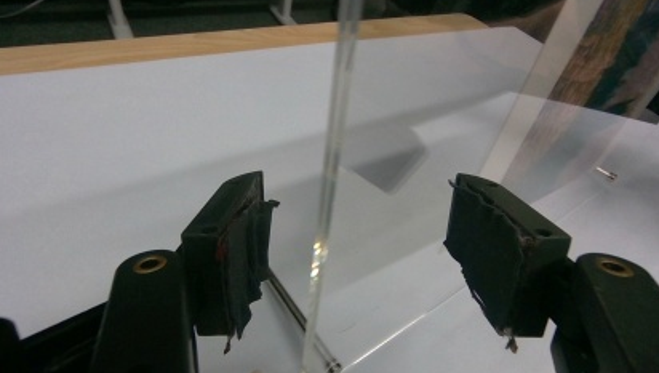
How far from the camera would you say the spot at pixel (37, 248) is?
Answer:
around 0.181 metres
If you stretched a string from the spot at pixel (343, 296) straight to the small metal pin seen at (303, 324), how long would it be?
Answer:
around 0.029 metres
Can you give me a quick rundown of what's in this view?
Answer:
Two dark gripper fingers with worn, ragged pads reach in from the bottom, with the edge of a clear panel between them. Below is a white surface with a light wood edge at the back. There's a thin metal rod near the bottom and a small metal piece off to the right.
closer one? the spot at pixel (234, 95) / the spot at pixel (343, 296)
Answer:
the spot at pixel (343, 296)
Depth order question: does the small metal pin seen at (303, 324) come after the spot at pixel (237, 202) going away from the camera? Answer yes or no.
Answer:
yes
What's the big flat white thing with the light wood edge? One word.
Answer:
Table
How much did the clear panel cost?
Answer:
Can't tell its price from the photo.
